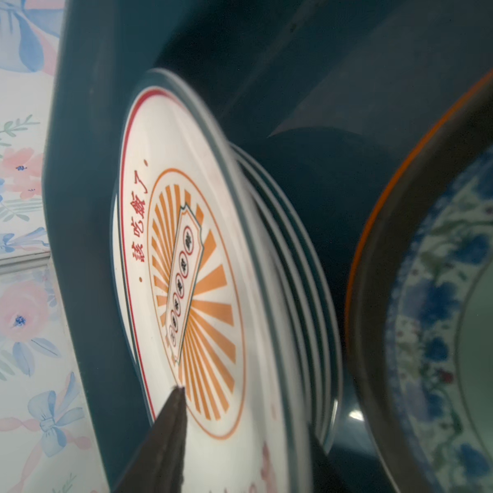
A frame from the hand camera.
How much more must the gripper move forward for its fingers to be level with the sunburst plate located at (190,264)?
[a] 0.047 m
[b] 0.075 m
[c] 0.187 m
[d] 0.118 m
a
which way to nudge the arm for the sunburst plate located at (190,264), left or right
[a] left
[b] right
a
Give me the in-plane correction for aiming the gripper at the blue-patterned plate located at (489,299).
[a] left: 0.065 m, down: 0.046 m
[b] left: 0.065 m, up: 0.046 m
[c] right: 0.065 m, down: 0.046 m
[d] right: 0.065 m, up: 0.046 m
d
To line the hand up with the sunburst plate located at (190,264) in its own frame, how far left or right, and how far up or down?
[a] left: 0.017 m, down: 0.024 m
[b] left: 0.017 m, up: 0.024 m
b
